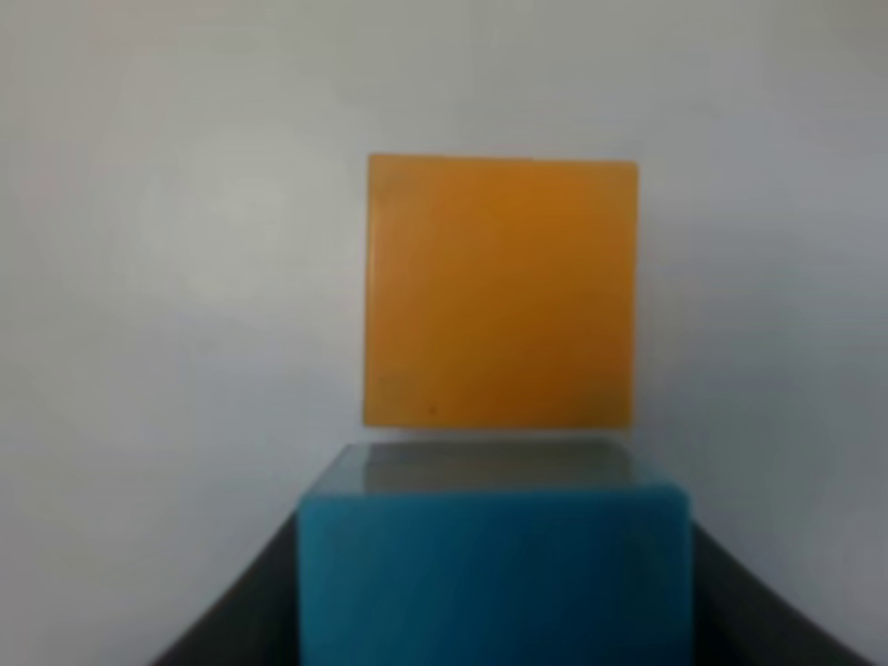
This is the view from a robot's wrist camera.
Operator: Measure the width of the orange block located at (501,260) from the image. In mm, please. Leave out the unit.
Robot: 40
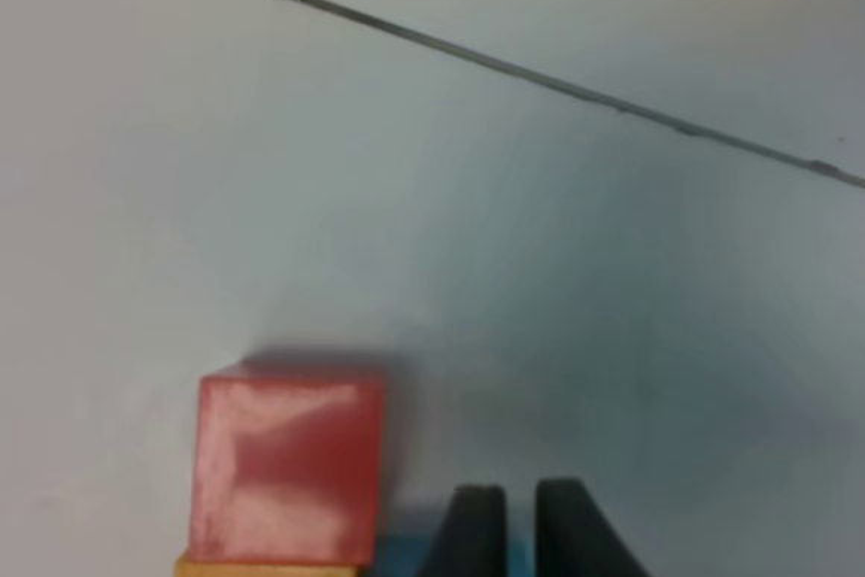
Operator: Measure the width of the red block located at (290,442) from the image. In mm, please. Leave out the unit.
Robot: 39
